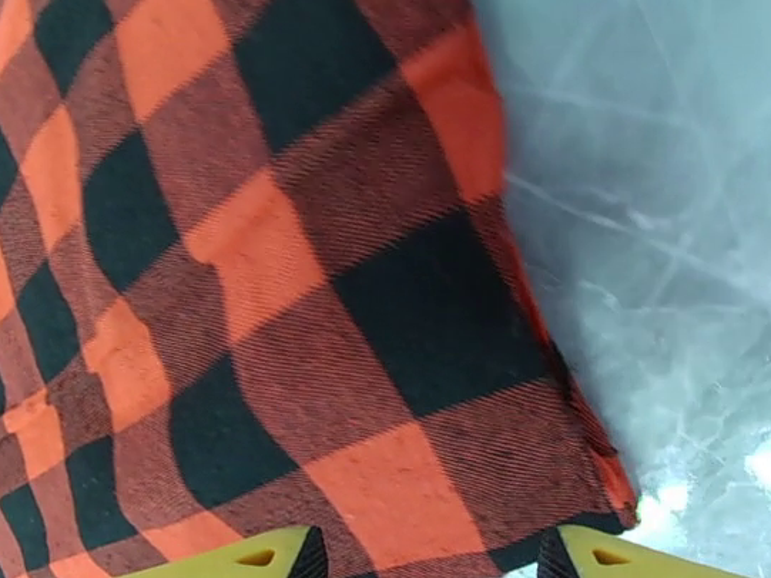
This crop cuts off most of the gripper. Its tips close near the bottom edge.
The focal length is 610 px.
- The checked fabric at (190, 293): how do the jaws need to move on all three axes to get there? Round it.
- left: 0.07 m, then up: 0.00 m, then forward: 0.08 m
